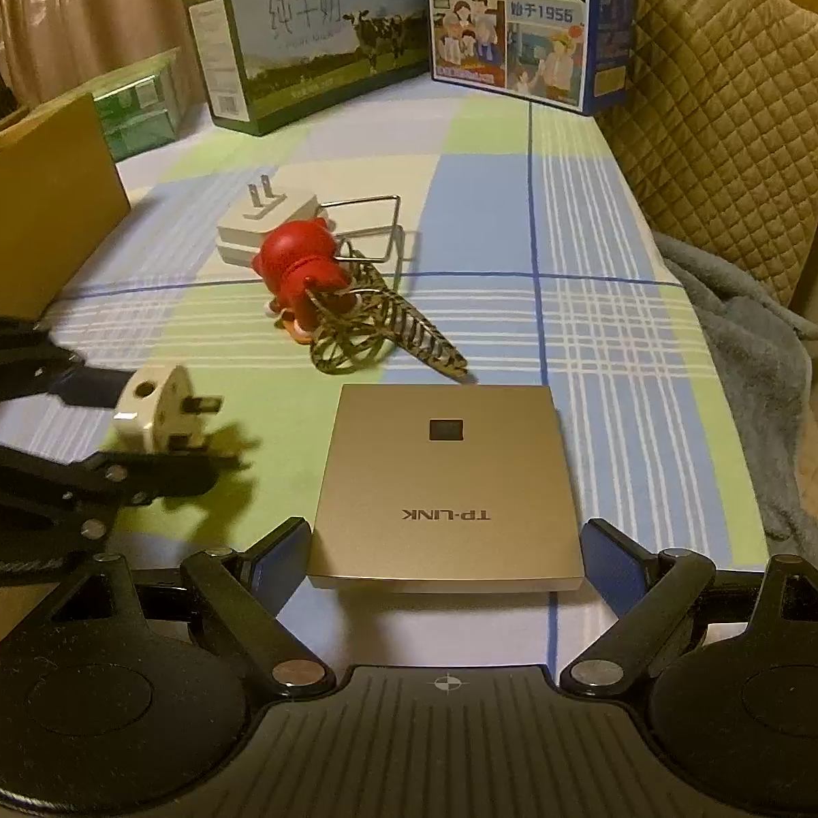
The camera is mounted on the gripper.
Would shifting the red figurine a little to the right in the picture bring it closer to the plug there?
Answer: no
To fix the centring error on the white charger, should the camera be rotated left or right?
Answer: left
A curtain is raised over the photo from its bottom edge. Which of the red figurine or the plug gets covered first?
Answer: the plug
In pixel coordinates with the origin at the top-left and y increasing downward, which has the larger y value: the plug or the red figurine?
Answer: the plug
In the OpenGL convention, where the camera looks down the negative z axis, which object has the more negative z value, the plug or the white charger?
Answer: the white charger
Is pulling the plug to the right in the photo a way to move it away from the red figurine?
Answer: no
